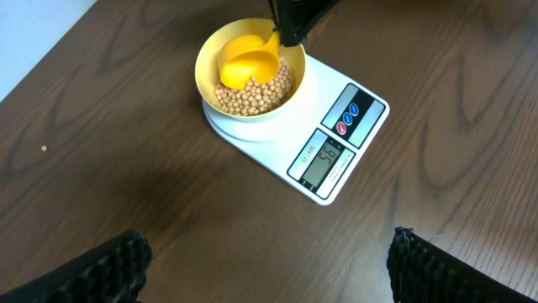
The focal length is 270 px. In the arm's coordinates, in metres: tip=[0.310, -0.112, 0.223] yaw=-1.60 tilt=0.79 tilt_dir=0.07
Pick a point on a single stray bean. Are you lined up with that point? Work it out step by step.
Single stray bean: pixel (44, 149)
Where the gripper would land if lowered vertically: (289, 246)
Error right in the picture ≈ -0.333 m
Error up in the picture ≈ 0.122 m
Picture right, in the arm's axes = (cos(yaw), sin(yaw)) = (cos(-1.60), sin(-1.60)) = (-0.029, -1.000)
Picture up, in the arm's axes = (-sin(yaw), cos(yaw)) = (1.000, -0.029)
Move = error right × picture right + error up × picture up = -0.333 × (-0.029, -1.000) + 0.122 × (1.000, -0.029) = (0.132, 0.329) m
Goal = tip + move = (0.310, -0.112) + (0.132, 0.329) = (0.442, 0.217) m
Distance to move = √(0.132² + 0.329²) = 0.354 m
Lined up (within 0.02 m)? 0.354 ≥ 0.02, so no
